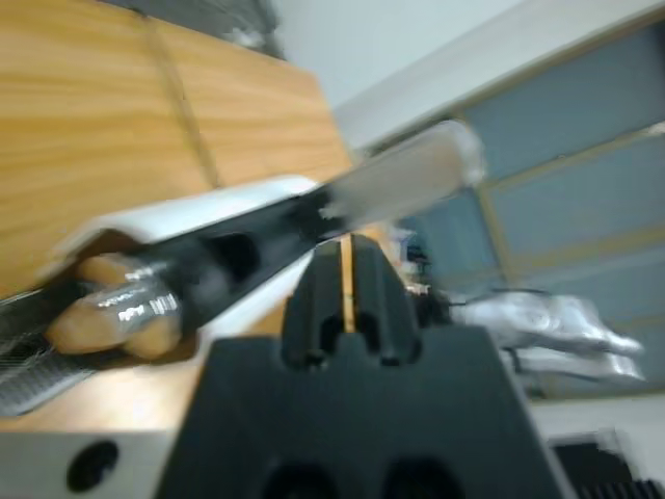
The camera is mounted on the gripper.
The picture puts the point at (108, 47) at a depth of 0.38 m.
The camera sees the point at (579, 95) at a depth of 2.01 m.
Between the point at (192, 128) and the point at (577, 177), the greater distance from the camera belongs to the point at (577, 177).
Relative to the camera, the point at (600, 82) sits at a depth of 1.95 m.
